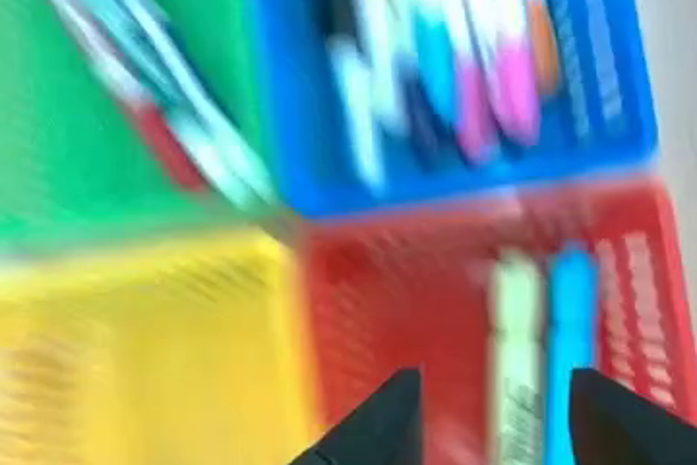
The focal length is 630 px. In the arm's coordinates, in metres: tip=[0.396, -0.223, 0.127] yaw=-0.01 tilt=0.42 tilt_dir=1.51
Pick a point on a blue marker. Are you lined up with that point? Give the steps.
Blue marker: at (574, 274)
Spot straight below the gripper: (457, 349)
Gap right in the picture ≈ 0.040 m
Gap up in the picture ≈ 0.026 m
Picture right, in the arm's axes = (cos(yaw), sin(yaw)) = (cos(-0.01), sin(-0.01)) = (1.000, -0.010)
Picture up, in the arm's axes = (-sin(yaw), cos(yaw)) = (0.010, 1.000)
Move = gap right * picture right + gap up * picture up = 0.040 * (1.000, -0.010) + 0.026 * (0.010, 1.000) = (0.040, 0.026) m
Target = tip + move = (0.396, -0.223) + (0.040, 0.026) = (0.436, -0.197) m
Length of the move = sqrt(0.040^2 + 0.026^2) = 0.048 m
Lined up (within 0.02 m)? 0.048 >= 0.02, so no
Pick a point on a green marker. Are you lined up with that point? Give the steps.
Green marker: at (517, 295)
Spot straight below the gripper: (457, 349)
Gap right in the picture ≈ 0.021 m
Gap up in the picture ≈ 0.019 m
Picture right, in the arm's axes = (cos(yaw), sin(yaw)) = (cos(-0.01), sin(-0.01)) = (1.000, -0.010)
Picture up, in the arm's axes = (-sin(yaw), cos(yaw)) = (0.010, 1.000)
Move = gap right * picture right + gap up * picture up = 0.021 * (1.000, -0.010) + 0.019 * (0.010, 1.000) = (0.021, 0.019) m
Target = tip + move = (0.396, -0.223) + (0.021, 0.019) = (0.417, -0.204) m
Length of the move = sqrt(0.021^2 + 0.019^2) = 0.028 m
Lined up (within 0.02 m)? 0.028 >= 0.02, so no
